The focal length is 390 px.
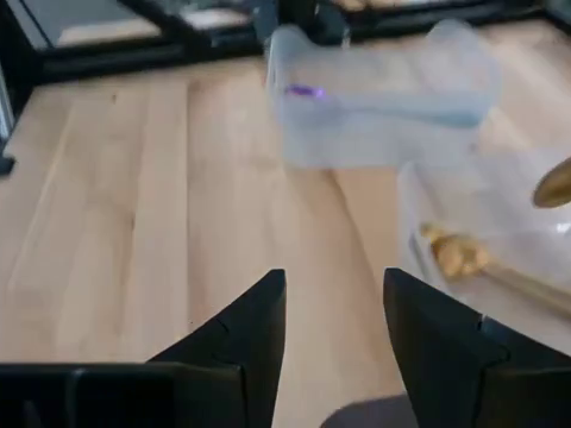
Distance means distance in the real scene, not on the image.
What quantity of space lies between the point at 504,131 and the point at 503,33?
25.0cm

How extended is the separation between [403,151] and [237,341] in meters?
0.332

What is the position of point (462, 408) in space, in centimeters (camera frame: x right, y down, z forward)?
(3.1, 3.4, 6.5)

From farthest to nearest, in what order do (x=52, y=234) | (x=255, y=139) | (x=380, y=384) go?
(x=255, y=139) → (x=52, y=234) → (x=380, y=384)

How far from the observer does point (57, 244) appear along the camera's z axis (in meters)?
0.334

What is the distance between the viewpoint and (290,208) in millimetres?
342

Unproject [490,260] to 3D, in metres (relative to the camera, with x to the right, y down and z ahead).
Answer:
(0.153, 0.035, 0.279)

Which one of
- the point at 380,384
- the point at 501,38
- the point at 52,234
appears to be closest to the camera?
the point at 380,384

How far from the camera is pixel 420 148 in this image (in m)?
0.358

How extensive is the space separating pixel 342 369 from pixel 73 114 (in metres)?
0.426

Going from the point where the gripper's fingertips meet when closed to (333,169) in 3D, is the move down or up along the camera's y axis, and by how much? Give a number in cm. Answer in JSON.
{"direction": "up", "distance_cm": 6.2}

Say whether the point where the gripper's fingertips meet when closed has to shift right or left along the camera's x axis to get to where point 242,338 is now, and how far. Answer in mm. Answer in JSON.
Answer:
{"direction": "left", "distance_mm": 23}

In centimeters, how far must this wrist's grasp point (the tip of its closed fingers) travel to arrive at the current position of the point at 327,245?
20.4

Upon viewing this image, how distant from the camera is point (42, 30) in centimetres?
53.1

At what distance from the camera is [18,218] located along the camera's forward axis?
1.176 ft

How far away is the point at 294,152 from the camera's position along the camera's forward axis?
1.211 feet

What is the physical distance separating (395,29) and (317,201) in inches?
13.63

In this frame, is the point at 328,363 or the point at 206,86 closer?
the point at 328,363

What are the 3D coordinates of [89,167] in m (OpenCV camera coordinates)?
(-0.198, -0.048, 0.400)

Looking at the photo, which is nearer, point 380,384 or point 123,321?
point 380,384

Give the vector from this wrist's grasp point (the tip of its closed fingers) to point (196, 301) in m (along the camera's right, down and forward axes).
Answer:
(-0.080, 0.045, 0.178)

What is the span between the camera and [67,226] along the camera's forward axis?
0.347m

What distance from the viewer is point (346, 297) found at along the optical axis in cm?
27.9

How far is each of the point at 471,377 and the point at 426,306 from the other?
2.0 centimetres

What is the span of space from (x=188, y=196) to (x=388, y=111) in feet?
0.640

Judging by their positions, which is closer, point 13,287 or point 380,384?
point 380,384

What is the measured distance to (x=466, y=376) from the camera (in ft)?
0.208
